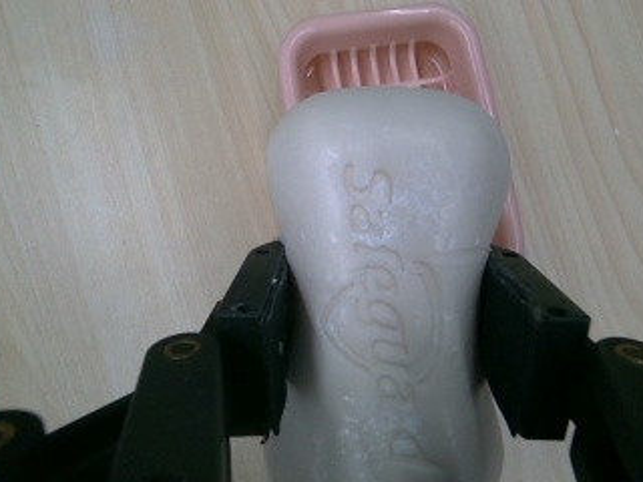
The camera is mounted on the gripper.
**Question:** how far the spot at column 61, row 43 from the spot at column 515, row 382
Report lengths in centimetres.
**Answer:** Taking depth into account, the spot at column 61, row 43 and the spot at column 515, row 382 are 23.6 centimetres apart.

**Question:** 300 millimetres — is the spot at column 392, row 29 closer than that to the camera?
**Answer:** yes

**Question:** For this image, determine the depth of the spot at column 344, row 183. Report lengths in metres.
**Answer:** From the lens, the spot at column 344, row 183 is about 0.069 metres away.

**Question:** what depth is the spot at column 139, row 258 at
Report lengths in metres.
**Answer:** From where the picture was taken, the spot at column 139, row 258 is about 0.197 metres away.

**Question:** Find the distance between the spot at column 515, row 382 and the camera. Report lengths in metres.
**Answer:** The camera sees the spot at column 515, row 382 at a depth of 0.068 metres.

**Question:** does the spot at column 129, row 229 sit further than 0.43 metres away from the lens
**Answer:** no

